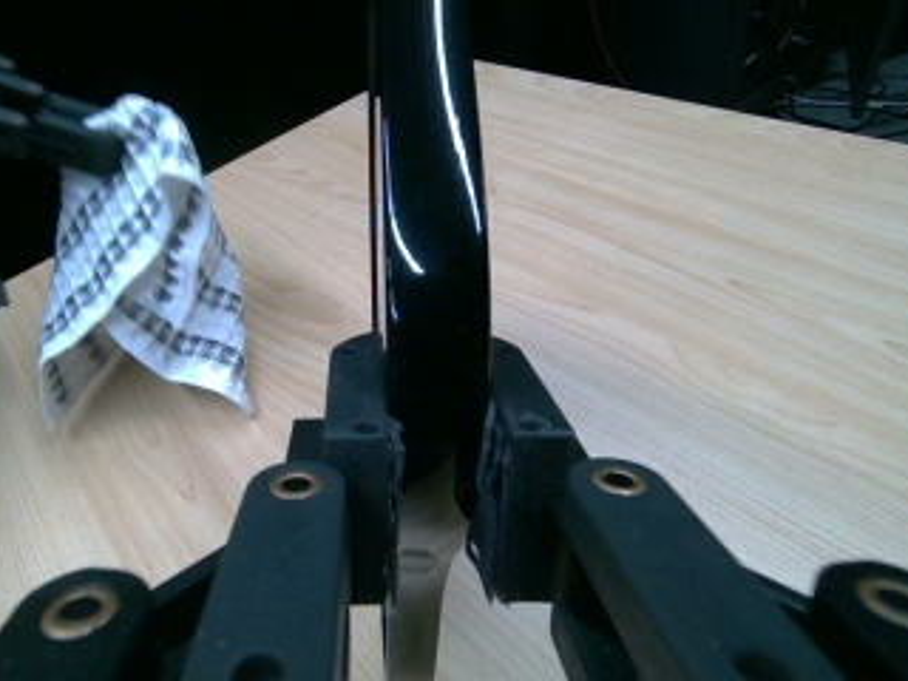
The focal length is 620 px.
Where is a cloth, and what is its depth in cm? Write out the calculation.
Location: (143, 302)
Edges: (125, 97), (144, 360)
Size in the image = √((144 - 125)² + (360 - 97)²) = 264 px
Real size ≈ 13.6 cm
Depth = focal length × real size / size in the image = 620 × 13.6 / 264 = 31.9 cm
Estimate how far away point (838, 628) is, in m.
0.053
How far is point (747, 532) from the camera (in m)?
0.239
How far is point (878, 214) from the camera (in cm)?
35.2
